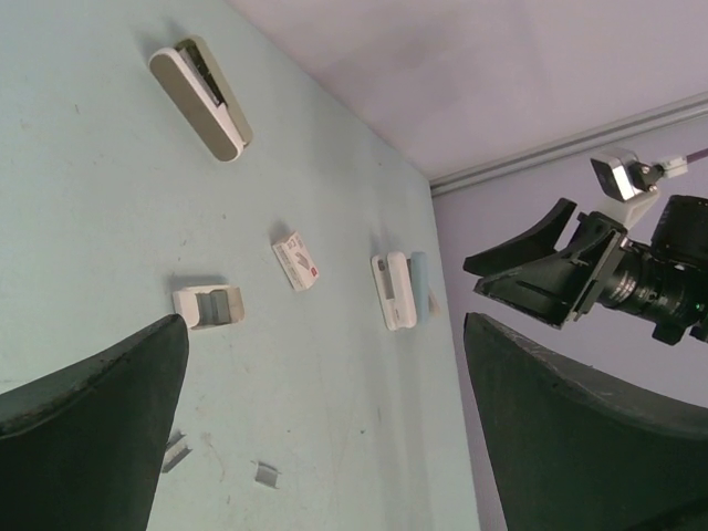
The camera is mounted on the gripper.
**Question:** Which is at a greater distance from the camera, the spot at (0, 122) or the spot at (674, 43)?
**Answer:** the spot at (674, 43)

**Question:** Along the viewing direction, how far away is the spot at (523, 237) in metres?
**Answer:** 0.487 m

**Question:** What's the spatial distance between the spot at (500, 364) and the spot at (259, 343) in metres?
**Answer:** 0.334 m

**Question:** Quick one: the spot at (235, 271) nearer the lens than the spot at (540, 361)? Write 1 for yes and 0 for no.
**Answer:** 0

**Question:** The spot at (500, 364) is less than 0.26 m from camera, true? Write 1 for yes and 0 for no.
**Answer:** 1

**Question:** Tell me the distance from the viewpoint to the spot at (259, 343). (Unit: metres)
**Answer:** 0.428 m

